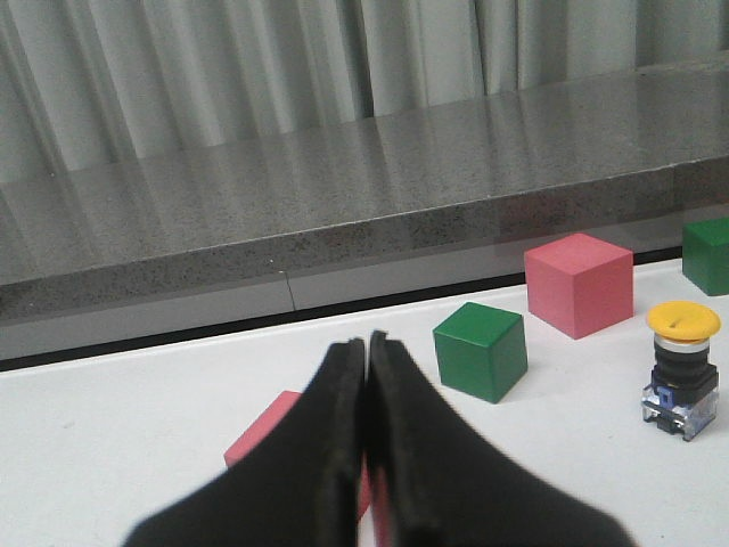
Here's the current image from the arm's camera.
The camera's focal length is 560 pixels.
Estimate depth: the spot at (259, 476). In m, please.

0.065 m

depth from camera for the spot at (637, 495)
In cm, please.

32.0 cm

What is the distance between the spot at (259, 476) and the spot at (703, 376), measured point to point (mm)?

352 mm

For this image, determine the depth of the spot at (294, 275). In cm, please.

56.3 cm

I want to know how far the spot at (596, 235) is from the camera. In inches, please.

20.6 in

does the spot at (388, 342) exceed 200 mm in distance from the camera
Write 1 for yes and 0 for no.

0

